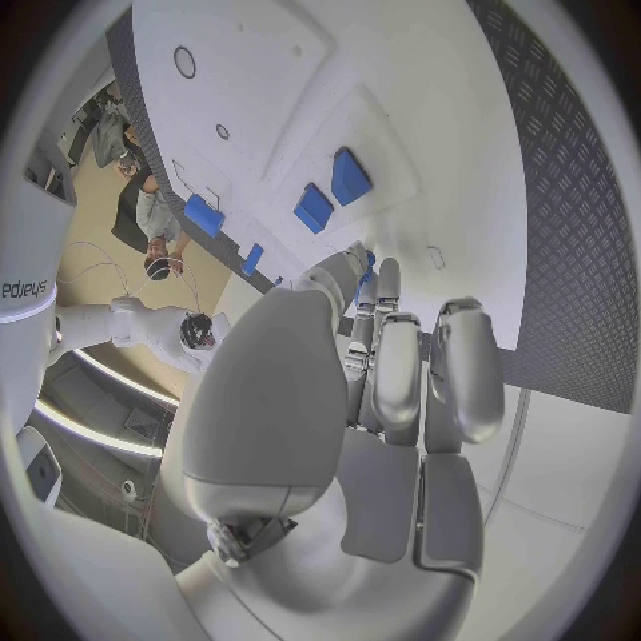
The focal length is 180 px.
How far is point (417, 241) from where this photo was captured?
110mm

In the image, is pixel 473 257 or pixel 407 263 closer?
pixel 473 257

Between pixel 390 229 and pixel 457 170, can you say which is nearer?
pixel 457 170

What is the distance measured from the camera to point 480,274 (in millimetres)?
98

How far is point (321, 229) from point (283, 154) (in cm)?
5.0

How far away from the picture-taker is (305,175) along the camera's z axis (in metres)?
0.105

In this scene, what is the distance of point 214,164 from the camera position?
0.136 meters

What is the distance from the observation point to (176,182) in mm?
206

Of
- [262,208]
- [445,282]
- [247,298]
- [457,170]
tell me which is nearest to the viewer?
[457,170]

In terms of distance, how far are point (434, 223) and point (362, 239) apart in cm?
5.8

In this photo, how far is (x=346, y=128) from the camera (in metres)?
0.068

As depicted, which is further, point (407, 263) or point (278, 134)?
point (407, 263)

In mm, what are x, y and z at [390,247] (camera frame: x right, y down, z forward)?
(50, -45, 127)

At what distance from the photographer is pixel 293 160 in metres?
0.103

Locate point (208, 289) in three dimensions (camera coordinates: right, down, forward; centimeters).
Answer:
(-127.9, -29.5, 177.3)

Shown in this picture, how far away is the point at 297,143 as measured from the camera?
3.53 inches

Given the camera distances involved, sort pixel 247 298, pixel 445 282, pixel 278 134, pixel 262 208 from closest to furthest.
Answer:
pixel 278 134 < pixel 445 282 < pixel 262 208 < pixel 247 298

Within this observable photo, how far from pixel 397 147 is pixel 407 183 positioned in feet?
0.053

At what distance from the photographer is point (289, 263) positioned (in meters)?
0.249

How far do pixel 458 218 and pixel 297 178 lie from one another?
104mm

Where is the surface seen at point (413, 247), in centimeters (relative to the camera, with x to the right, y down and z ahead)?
(6.3, -4.2, 11.6)

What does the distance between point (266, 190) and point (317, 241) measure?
6.2cm

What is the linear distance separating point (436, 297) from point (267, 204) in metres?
0.173
